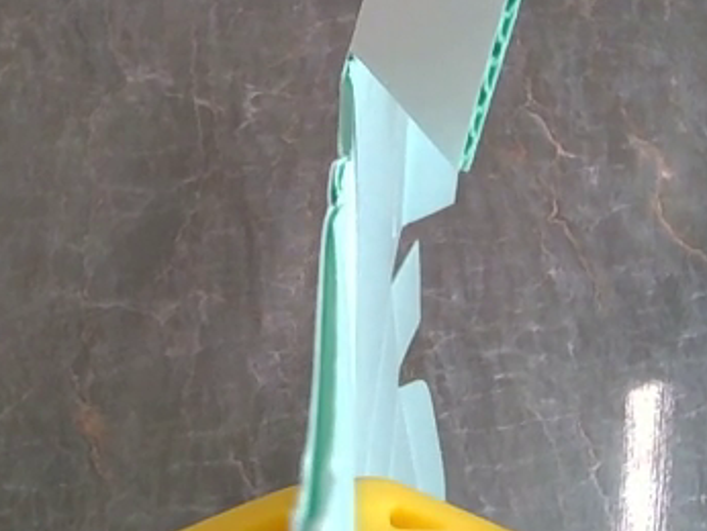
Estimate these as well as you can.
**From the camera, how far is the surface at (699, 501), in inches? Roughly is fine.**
16 in

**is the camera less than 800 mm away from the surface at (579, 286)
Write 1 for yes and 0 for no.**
1

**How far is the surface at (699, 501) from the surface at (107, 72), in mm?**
405 mm

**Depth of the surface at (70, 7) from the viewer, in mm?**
495 mm

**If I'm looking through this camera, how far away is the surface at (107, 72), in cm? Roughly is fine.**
48 cm

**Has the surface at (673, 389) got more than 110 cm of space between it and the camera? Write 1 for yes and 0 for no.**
0

